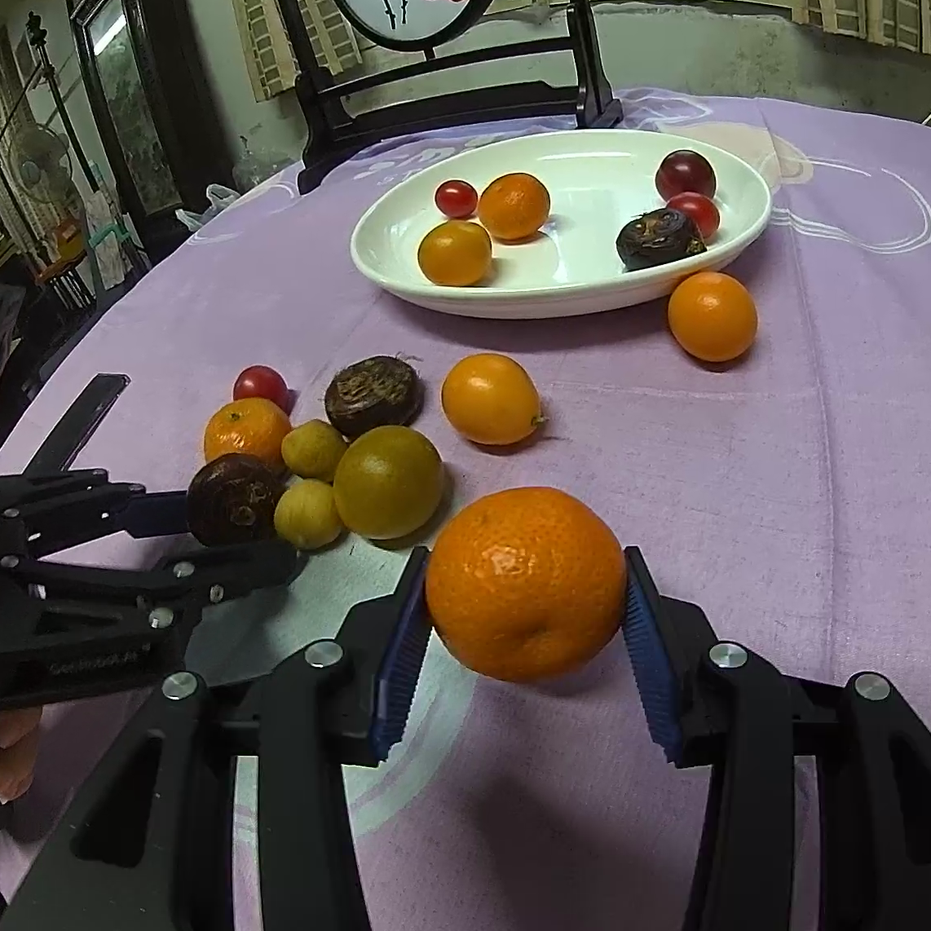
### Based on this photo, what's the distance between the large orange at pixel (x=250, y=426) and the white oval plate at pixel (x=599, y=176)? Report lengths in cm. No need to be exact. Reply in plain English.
As the crow flies, the large orange at pixel (x=250, y=426) to the white oval plate at pixel (x=599, y=176) is 29 cm.

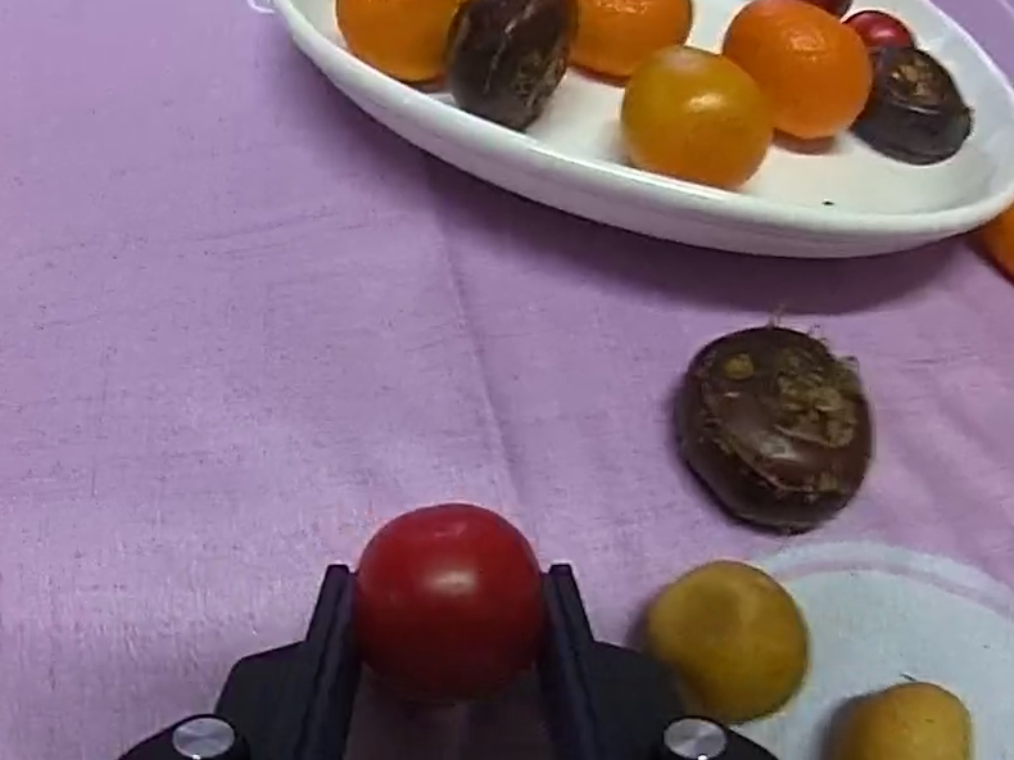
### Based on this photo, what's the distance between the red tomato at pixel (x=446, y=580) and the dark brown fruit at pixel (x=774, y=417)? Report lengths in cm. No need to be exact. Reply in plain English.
As the crow flies, the red tomato at pixel (x=446, y=580) to the dark brown fruit at pixel (x=774, y=417) is 7 cm.

